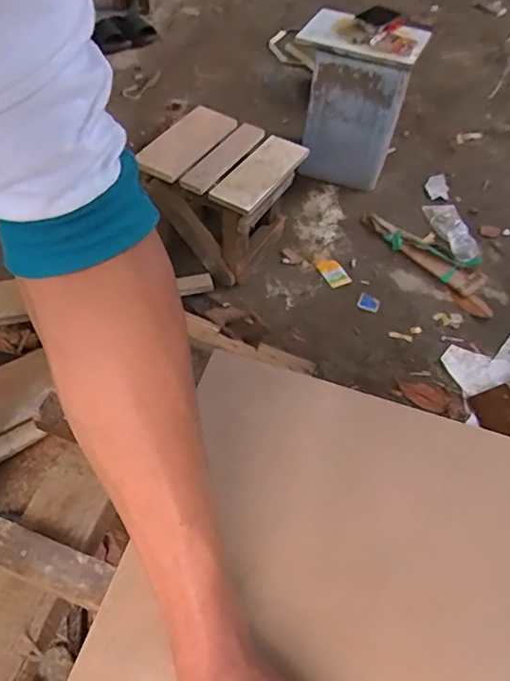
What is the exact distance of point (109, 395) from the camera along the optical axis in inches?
10.55

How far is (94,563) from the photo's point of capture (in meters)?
0.39

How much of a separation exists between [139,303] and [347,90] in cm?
133.9

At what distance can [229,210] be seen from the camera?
1.17m

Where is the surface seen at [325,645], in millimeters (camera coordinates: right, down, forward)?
(49, 213, 373)

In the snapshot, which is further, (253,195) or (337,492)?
(253,195)

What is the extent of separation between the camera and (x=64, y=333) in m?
0.27

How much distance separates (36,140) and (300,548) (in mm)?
334

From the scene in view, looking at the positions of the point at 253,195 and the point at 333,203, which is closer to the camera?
the point at 253,195

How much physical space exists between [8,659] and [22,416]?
26.84 inches

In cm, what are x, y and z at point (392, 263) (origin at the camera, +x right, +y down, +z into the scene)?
(35.9, -20.1, 144.3)

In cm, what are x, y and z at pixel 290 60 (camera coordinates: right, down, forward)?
(12.6, -101.8, 200.6)

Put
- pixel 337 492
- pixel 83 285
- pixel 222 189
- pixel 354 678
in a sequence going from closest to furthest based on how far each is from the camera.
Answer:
pixel 83 285, pixel 354 678, pixel 337 492, pixel 222 189

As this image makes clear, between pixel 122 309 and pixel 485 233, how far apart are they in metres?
1.53

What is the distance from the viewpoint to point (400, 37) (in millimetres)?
1379

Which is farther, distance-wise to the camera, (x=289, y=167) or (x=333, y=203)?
(x=333, y=203)

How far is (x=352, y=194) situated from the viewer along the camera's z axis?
5.258ft

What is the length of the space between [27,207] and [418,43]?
147.4cm

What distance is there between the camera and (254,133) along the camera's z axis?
4.179 ft

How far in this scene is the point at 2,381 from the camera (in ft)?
3.45

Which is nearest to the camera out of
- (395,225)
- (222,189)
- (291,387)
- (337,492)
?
(337,492)

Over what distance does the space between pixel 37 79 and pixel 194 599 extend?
0.845 ft

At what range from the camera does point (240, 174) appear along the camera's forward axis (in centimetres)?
122.9
